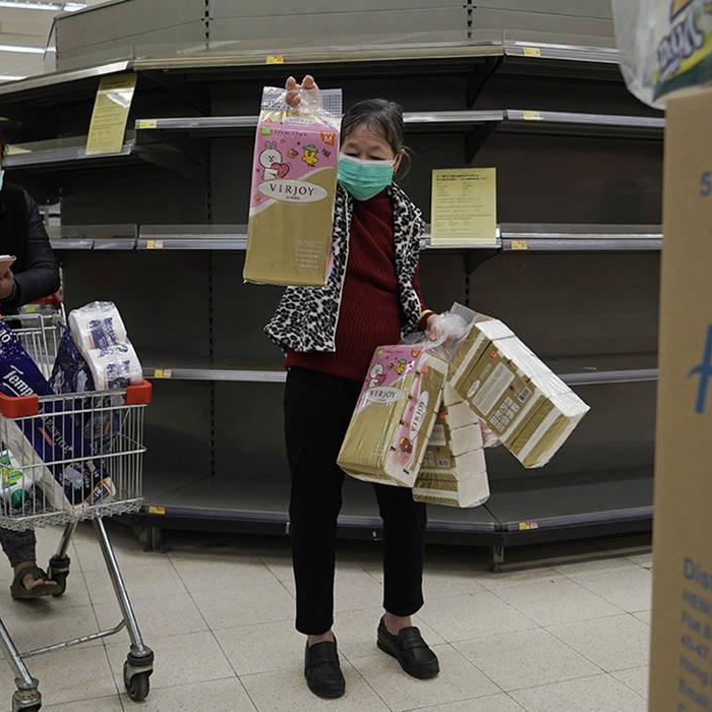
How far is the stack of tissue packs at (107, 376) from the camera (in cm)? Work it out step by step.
Edge pixels: (69, 314), (124, 449)
Physical span ≈ 34.5 cm
Apparent span = sqrt((124 - 69)^2 + (449 - 314)^2) = 146 px
Focal length ≈ 880 px
Depth = focal length * physical span / apparent span = 880 * 34.5 / 146 = 207.9 cm
